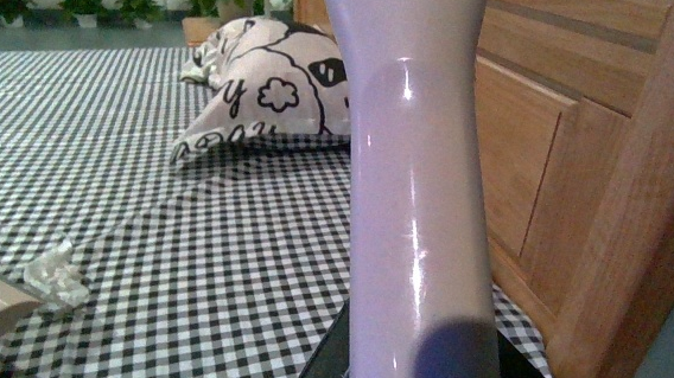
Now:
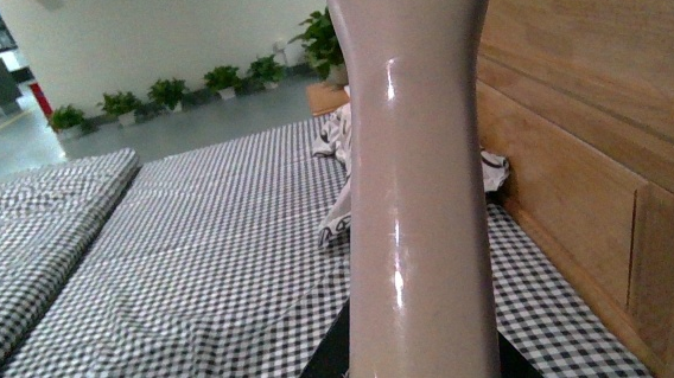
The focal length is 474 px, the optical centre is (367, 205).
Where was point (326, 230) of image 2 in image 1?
[183, 145]
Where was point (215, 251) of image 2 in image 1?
[25, 156]
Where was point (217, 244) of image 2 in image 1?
[31, 149]
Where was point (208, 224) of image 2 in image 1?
[23, 126]
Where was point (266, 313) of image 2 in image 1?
[82, 230]
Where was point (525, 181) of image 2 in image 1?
hidden
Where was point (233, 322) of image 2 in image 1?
[30, 237]
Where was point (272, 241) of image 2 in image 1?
[109, 154]
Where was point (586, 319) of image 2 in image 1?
hidden
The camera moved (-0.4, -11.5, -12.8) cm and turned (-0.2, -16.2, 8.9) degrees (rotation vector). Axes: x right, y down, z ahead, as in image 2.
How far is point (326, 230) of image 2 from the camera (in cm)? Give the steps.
Same point in image 1: (183, 145)
Lens distortion: small
Without the rotation = (183, 145) rotated by (0.2, 16.2, -8.9) degrees = (318, 165)
Parallax in y = 165 - 230 = -65 px
Pixels from centre = 165 - 205 = -40 px
Depth = (focal length · move down - pixels from centre · move ahead) / parallax = (474 · (-11.5) - (-40) · (-12.8)) / (-65) = (-5451 - 512) / (-65) = -5963 / (-65) = 91.7 cm
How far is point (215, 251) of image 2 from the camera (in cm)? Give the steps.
Same point in image 1: (25, 156)
Lens distortion: small
Without the rotation = (25, 156) rotated by (0.2, 16.2, -8.9) degrees = (195, 198)
Parallax in y = 198 - 251 = -53 px
Pixels from centre = 198 - 205 = -7 px
Depth = (focal length · move down - pixels from centre · move ahead) / parallax = (474 · (-11.5) - (-7) · (-12.8)) / (-53) = (-5451 - 89.6) / (-53) = -5540.6 / (-53) = 104.5 cm
